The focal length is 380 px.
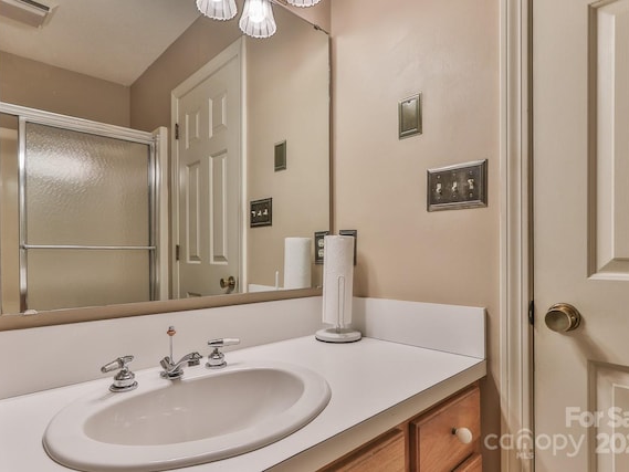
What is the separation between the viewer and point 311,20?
137cm

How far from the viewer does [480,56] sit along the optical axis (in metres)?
0.99

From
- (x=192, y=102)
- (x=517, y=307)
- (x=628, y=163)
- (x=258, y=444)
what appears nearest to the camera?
(x=258, y=444)

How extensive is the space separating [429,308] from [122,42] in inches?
42.0

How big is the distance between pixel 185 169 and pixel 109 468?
0.74m

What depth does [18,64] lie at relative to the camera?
2.71 feet

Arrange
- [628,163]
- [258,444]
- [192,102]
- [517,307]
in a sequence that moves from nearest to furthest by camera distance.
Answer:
[258,444] → [628,163] → [517,307] → [192,102]

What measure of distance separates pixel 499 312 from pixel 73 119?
1.11 metres

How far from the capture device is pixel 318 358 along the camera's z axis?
3.31 feet

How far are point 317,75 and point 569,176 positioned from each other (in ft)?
2.94

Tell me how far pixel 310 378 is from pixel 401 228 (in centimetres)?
55

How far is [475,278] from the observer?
39.2 inches

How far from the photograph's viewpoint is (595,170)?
82 cm

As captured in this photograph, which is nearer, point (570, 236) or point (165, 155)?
point (570, 236)

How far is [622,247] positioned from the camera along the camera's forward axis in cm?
78

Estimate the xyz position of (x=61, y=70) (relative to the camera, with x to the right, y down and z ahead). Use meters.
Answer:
(-0.57, -0.37, 0.88)

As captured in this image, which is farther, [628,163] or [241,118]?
[241,118]

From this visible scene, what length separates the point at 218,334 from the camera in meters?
1.06

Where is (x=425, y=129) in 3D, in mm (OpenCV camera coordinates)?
(323, -310, 1104)

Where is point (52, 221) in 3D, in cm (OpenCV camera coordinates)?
(-57, -3, 86)

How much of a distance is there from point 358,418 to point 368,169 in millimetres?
824

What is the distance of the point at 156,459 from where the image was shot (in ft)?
1.68

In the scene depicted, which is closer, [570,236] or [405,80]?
[570,236]
